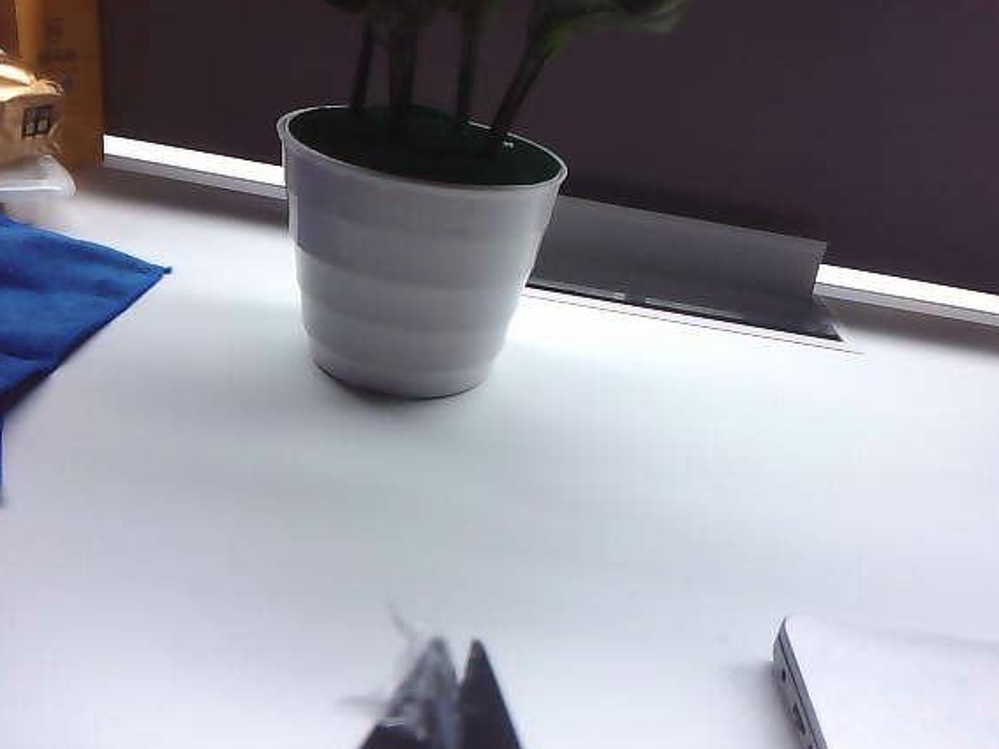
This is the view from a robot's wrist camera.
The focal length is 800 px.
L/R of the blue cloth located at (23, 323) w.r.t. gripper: left
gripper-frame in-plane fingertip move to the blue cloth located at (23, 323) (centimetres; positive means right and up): -27.1, -11.9
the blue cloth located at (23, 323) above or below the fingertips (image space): above
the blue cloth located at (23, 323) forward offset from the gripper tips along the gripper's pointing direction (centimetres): 32.4
